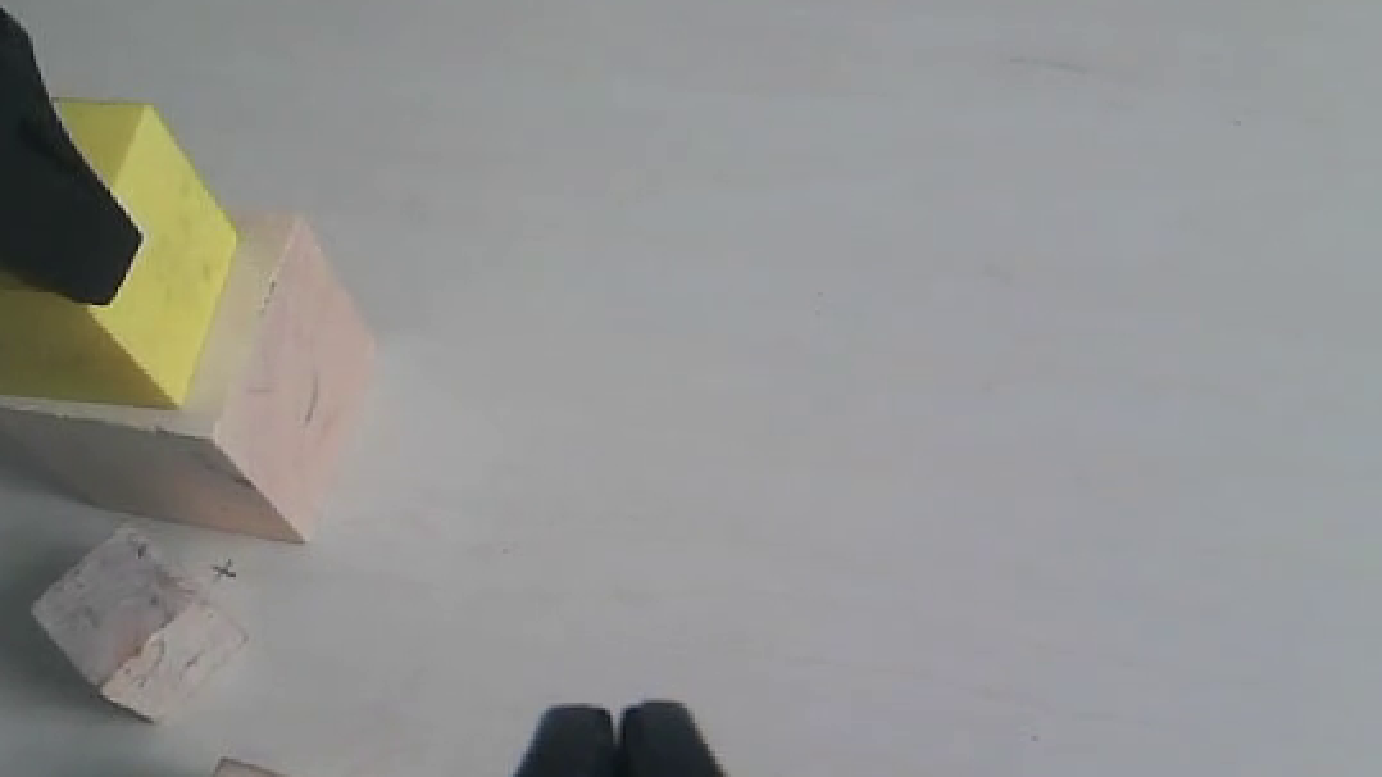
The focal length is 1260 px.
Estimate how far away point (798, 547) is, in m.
0.404
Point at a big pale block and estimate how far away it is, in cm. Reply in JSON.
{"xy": [242, 460], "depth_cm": 37.6}
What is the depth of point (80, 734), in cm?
41.1
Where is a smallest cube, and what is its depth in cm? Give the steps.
Position in the image: (134, 624)
Edge pixels: (77, 567), (195, 685)
Apparent span = √((195 − 77)² + (685 − 567)²) = 167 px
Actual span ≈ 5.2 cm
Distance from the camera = focal length × actual span / apparent span = 1260 × 5.2 / 167 = 39.2 cm
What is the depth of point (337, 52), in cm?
52.4
